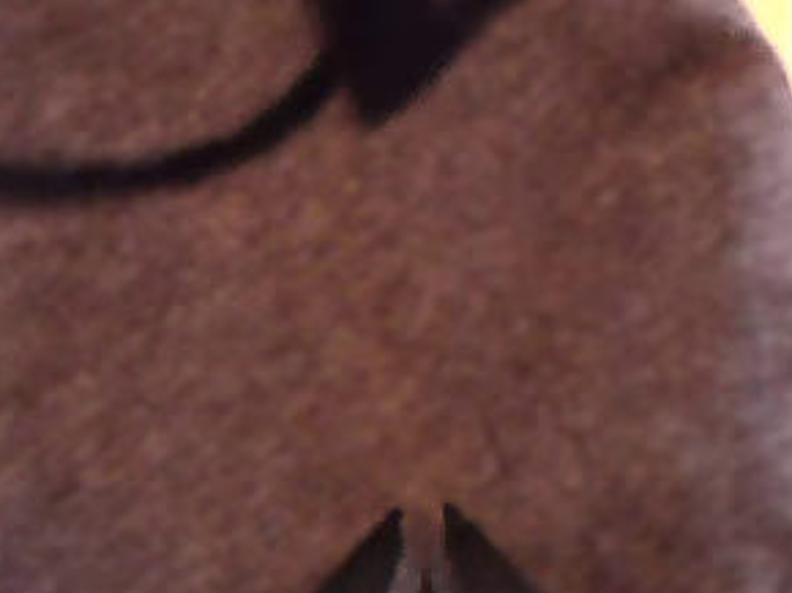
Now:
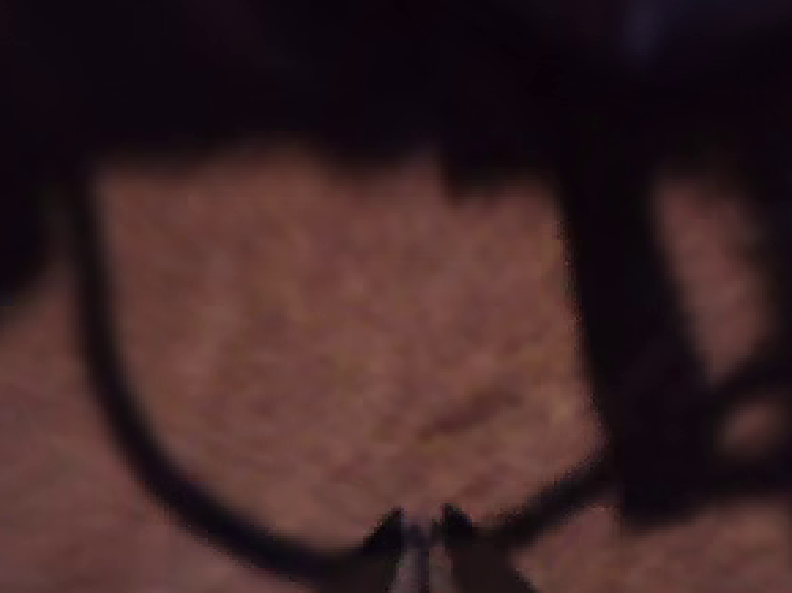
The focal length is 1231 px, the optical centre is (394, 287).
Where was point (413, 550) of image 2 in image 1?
on the gripper
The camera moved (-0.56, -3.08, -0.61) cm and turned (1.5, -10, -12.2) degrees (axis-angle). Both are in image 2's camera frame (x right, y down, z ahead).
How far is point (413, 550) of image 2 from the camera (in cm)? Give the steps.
Same point in image 1: it moves with the camera, so can't triangulate
Estimated depth ≈ 11.8 cm
